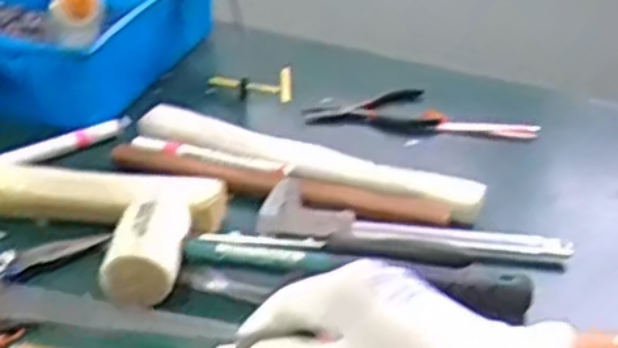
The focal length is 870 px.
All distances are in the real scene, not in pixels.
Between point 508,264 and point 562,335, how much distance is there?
262 millimetres

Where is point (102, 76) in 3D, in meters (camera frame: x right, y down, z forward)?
(-0.180, -0.085, 0.771)

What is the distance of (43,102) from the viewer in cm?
78.6

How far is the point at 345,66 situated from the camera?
0.99 meters

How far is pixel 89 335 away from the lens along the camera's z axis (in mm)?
547

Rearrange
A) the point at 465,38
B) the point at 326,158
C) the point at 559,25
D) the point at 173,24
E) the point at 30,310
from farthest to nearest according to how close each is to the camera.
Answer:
the point at 465,38, the point at 559,25, the point at 173,24, the point at 326,158, the point at 30,310

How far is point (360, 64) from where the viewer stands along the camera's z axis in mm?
979

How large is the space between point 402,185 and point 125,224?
0.737 feet

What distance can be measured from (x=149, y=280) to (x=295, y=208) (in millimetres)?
138

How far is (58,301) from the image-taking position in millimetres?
579

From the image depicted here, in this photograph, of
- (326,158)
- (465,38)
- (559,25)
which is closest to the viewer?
(326,158)

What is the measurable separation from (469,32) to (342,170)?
73.5cm

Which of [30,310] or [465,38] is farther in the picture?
[465,38]

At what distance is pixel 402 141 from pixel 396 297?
1.374 feet

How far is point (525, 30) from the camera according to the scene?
1294 mm

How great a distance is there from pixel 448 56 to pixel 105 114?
796mm

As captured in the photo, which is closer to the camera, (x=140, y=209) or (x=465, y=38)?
(x=140, y=209)

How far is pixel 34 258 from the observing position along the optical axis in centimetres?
61.4

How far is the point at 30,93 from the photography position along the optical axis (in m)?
0.78

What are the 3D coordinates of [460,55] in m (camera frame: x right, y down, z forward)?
(0.248, -0.194, 1.434)

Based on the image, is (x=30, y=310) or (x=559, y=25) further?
(x=559, y=25)

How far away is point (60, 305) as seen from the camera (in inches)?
22.68

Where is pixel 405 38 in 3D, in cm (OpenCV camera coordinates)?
(16.7, -23.4, 151.4)
